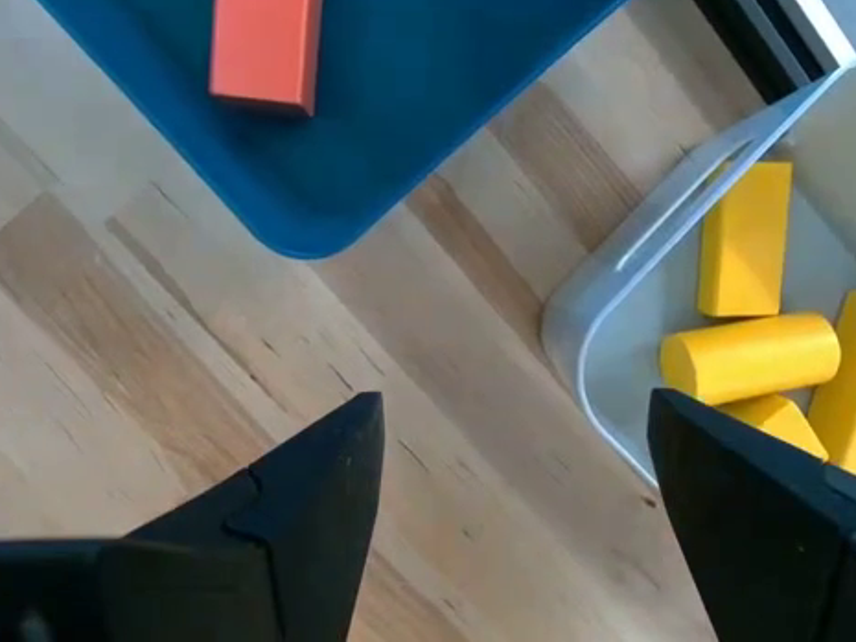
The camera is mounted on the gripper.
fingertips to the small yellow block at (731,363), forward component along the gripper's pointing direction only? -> 4 inches
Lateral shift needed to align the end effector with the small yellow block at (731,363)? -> 4 inches right
